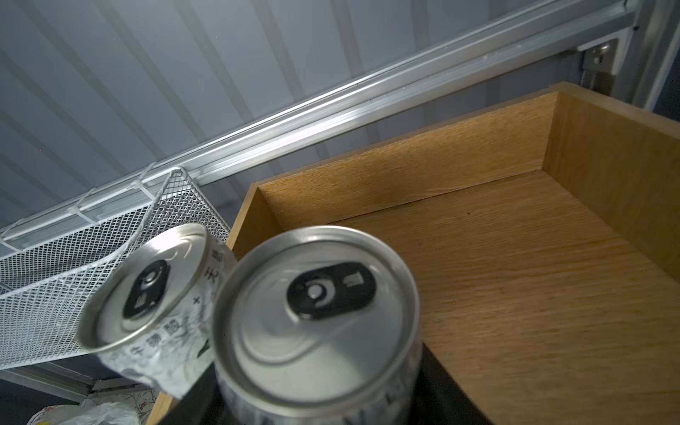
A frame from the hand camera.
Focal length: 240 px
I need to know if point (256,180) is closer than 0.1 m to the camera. no
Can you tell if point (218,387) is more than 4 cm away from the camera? yes
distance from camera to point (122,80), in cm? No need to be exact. 22 cm
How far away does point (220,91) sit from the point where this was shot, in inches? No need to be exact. 9 in
